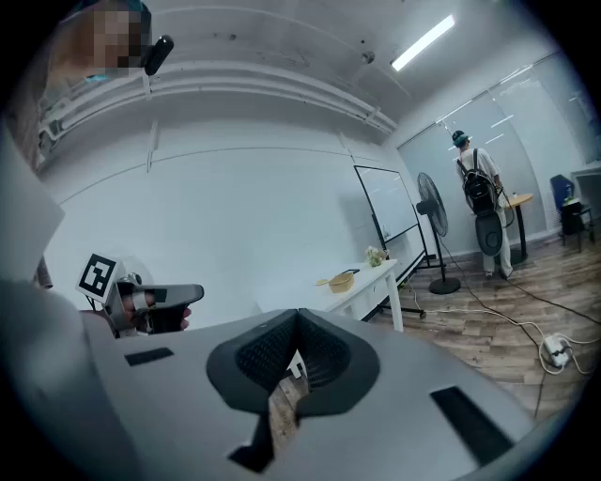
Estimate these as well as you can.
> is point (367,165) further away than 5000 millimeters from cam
no
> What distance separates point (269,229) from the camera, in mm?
about 1221 millimeters
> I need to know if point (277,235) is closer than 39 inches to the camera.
no
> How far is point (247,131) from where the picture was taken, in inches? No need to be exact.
about 53 inches
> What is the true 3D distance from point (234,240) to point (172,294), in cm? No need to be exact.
about 99 centimeters
